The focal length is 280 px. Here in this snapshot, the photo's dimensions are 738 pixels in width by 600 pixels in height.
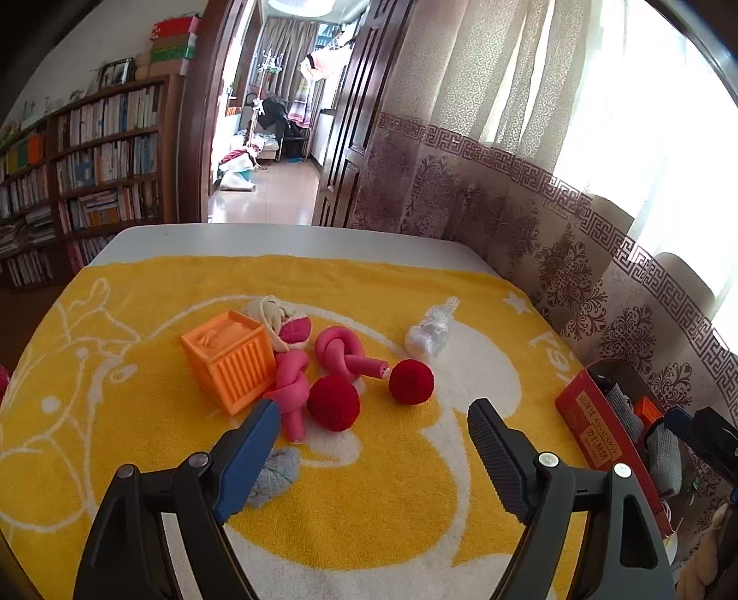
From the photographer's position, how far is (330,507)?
0.163m

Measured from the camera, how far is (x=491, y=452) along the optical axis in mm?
86

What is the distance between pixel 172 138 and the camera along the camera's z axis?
912 millimetres

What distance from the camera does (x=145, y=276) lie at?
0.285 m

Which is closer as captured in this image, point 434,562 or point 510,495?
point 510,495

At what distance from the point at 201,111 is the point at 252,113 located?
9.013ft

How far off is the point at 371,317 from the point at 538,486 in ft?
0.934

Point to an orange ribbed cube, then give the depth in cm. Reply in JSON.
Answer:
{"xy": [231, 358], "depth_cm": 17.7}

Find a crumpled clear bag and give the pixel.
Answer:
[431,330]

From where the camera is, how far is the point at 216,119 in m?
1.719

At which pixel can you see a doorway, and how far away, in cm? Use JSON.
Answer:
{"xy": [277, 139], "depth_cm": 340.3}

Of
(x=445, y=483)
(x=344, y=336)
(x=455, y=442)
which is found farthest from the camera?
(x=344, y=336)

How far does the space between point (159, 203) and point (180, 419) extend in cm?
143.7

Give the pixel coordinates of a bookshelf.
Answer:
(92, 162)

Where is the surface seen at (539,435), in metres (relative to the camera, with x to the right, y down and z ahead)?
(0.175, 0.117, 0.246)

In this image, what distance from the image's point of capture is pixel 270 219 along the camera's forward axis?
7.033 ft

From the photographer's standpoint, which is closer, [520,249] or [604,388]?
[604,388]

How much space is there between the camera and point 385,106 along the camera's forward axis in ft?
2.125

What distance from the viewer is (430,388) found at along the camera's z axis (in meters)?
0.235

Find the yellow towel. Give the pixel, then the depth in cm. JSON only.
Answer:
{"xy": [392, 499], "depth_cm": 17.7}

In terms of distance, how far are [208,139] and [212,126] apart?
115mm

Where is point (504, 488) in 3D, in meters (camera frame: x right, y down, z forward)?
(0.041, 0.051, 0.072)

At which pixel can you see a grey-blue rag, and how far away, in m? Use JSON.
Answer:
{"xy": [277, 476], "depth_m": 0.144}
